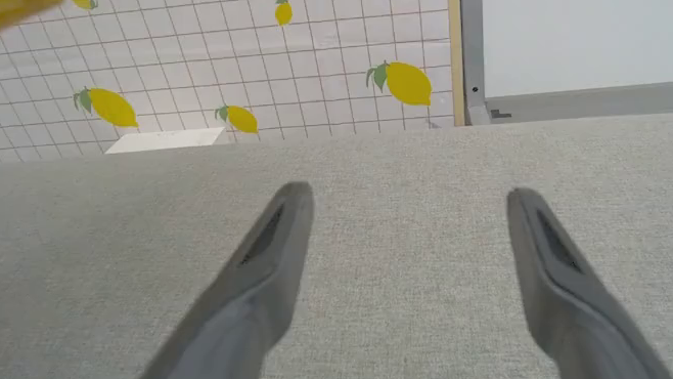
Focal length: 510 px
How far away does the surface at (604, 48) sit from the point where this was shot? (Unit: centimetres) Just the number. 101.4
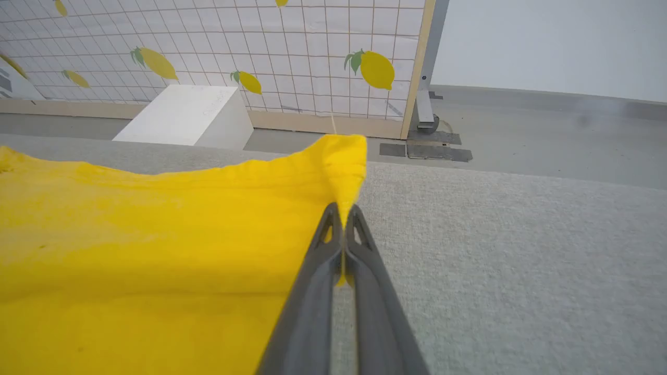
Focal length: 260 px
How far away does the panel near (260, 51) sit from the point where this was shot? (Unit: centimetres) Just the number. 62.6
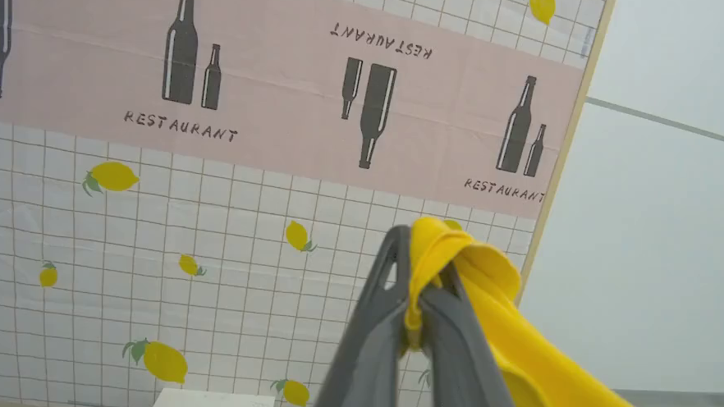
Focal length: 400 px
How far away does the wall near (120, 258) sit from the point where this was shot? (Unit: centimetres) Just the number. 74.5
